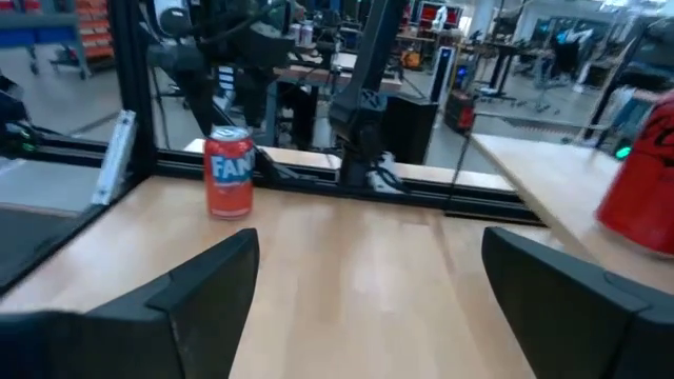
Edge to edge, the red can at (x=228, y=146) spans 6 centimeters.
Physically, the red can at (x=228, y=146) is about 12 centimeters in length.
